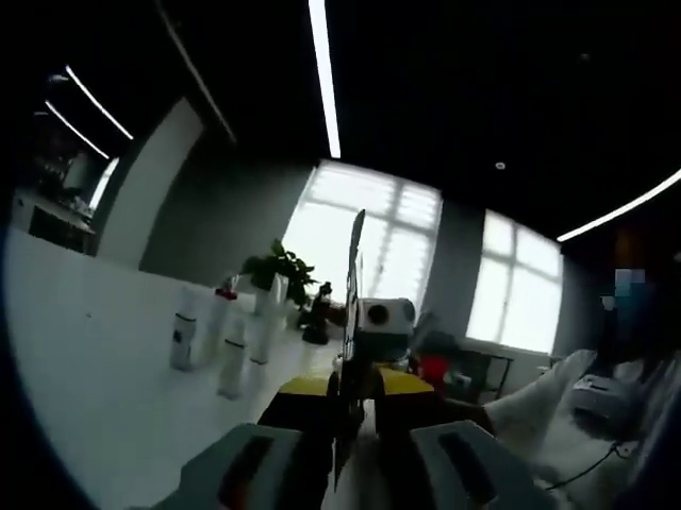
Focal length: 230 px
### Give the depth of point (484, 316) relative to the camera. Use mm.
2328 mm

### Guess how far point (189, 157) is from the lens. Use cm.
212.2 cm

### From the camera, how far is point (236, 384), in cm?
24.8 cm

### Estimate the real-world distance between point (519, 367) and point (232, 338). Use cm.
320.2 cm

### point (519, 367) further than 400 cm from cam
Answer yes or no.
No

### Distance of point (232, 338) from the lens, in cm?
24.1 cm

